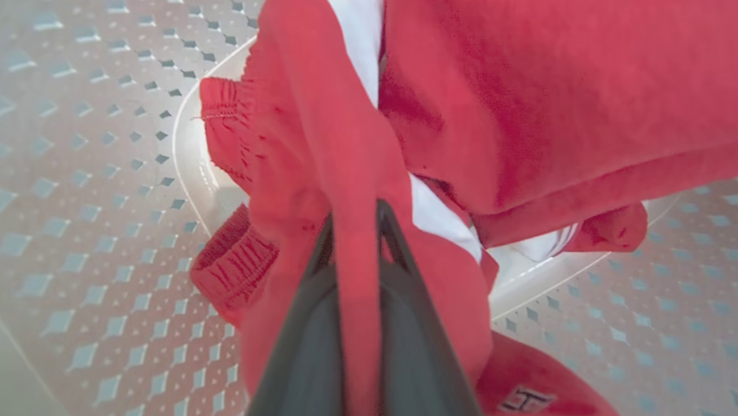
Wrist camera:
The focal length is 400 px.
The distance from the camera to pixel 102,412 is 118 millimetres.
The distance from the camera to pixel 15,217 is 113 millimetres.
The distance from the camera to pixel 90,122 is 135 millimetres.
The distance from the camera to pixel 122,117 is 149 millimetres.
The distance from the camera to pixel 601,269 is 204 millimetres.
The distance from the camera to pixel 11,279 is 109 millimetres.
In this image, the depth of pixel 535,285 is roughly 215 millimetres.
